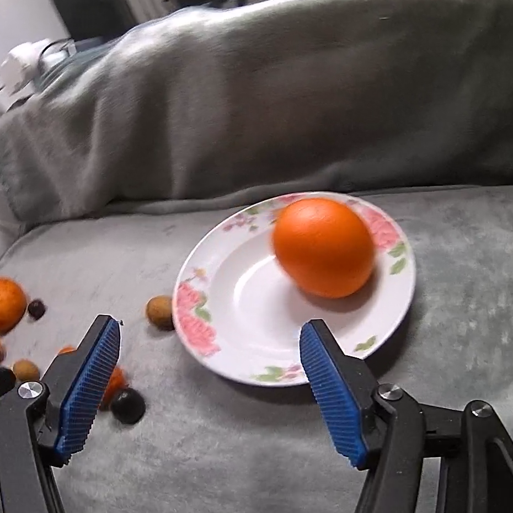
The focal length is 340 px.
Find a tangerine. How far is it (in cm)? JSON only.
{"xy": [322, 242], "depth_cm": 20.3}
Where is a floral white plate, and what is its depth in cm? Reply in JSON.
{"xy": [239, 312], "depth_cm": 26.0}
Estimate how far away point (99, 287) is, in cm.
35.8
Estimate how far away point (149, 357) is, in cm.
26.4
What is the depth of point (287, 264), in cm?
22.2
